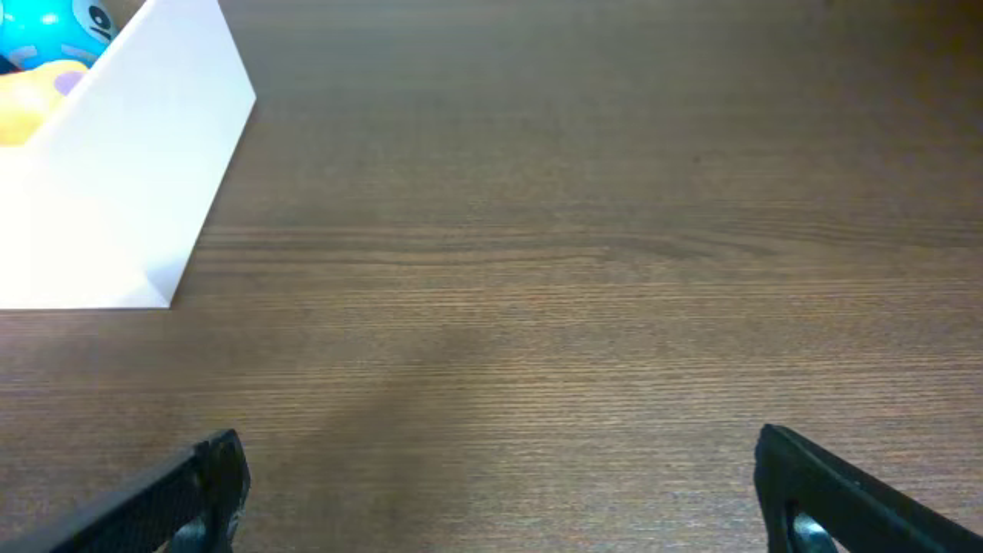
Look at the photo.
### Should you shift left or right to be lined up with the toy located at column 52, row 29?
Left.

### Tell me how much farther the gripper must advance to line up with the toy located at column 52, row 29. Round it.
9 inches.

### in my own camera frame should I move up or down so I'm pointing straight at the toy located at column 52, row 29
Up.

